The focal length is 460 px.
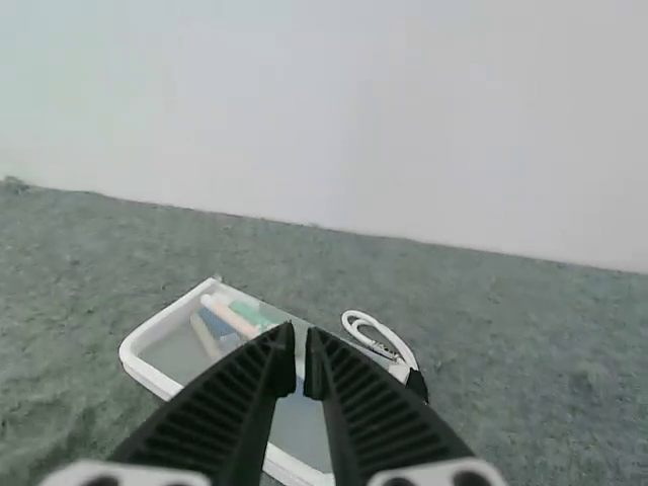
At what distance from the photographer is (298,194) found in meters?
0.62

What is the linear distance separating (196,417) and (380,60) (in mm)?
501

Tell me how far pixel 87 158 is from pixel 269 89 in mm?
275

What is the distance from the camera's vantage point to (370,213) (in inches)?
24.38

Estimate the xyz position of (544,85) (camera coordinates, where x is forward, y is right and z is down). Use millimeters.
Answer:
(518, 238, -178)

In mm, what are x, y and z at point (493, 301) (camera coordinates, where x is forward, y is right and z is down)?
(512, 179, 65)

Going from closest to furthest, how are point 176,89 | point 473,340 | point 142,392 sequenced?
point 142,392
point 473,340
point 176,89

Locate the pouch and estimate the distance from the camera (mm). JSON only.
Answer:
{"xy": [167, 350], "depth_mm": 388}

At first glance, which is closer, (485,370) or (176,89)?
(485,370)

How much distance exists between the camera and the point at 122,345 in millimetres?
386

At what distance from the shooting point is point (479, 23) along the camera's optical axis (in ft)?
1.62

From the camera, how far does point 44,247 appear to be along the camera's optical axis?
0.48 m

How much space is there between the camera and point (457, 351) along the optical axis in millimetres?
434

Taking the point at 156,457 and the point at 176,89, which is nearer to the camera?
the point at 156,457

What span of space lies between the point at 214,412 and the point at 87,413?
0.989 feet

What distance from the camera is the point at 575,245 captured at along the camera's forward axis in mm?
614

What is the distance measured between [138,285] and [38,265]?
10.3cm

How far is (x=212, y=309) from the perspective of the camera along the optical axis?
0.44 metres
